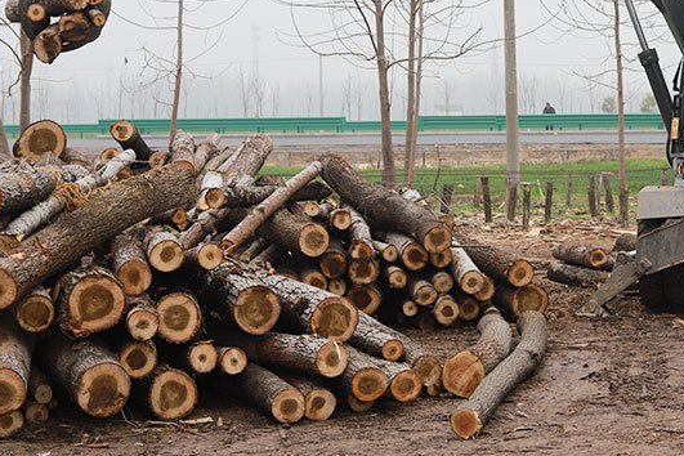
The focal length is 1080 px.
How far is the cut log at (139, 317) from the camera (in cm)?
619.1
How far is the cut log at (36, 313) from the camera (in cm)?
617.2
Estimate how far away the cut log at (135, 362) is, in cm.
621.5
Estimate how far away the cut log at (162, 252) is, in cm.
678.9
